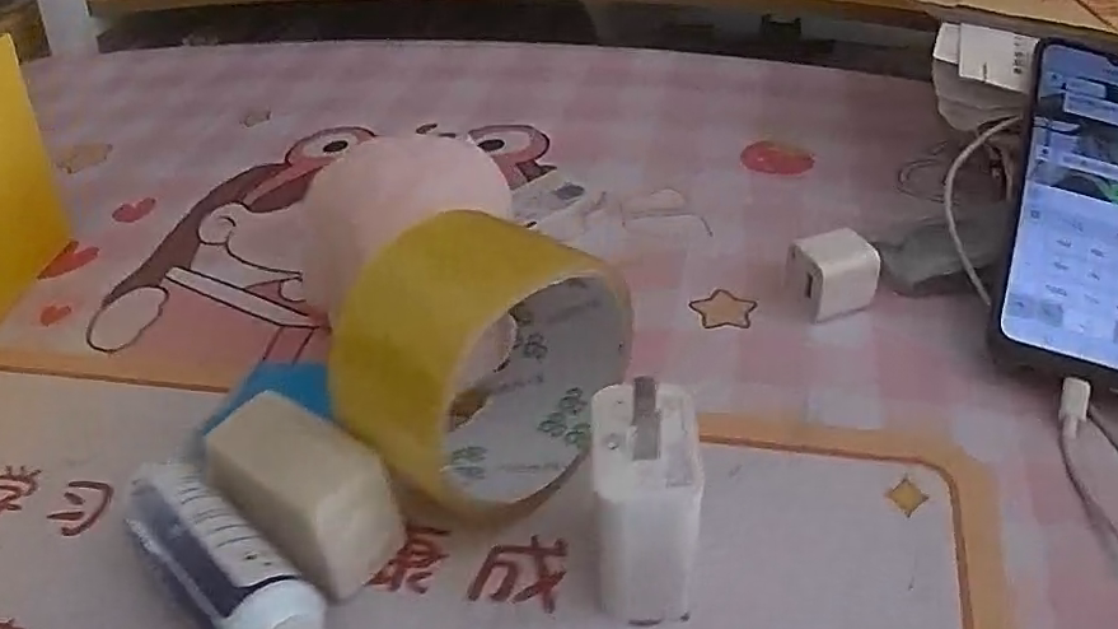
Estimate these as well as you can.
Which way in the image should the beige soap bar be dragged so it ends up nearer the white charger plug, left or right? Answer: Right
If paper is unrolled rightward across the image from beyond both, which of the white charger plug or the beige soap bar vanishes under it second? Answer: The white charger plug
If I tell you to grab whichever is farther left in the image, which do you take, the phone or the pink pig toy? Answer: The pink pig toy
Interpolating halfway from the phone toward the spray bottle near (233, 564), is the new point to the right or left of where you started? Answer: Left
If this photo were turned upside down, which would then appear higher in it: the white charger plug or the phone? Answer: The white charger plug
